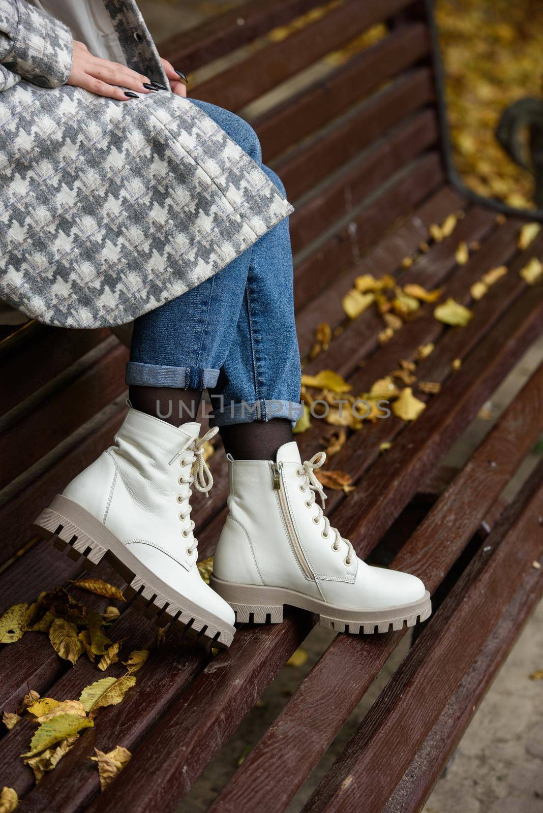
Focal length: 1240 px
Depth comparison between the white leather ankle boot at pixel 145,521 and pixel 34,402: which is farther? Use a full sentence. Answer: In terms of distance to the camera, between the white leather ankle boot at pixel 145,521 and pixel 34,402 the larger belongs to pixel 34,402.
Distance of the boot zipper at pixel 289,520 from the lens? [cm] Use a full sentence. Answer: In this image, the depth of the boot zipper at pixel 289,520 is roughly 155.6 centimetres.
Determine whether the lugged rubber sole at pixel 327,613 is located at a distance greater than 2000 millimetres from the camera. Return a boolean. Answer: False
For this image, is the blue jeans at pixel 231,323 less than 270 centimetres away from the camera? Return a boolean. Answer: True
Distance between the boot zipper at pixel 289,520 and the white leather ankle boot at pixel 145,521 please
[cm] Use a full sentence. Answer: The segment joining the boot zipper at pixel 289,520 and the white leather ankle boot at pixel 145,521 has a length of 18.4 centimetres.
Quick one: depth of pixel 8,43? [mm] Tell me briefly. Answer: Along the camera's viewing axis, pixel 8,43 is 1417 millimetres out.
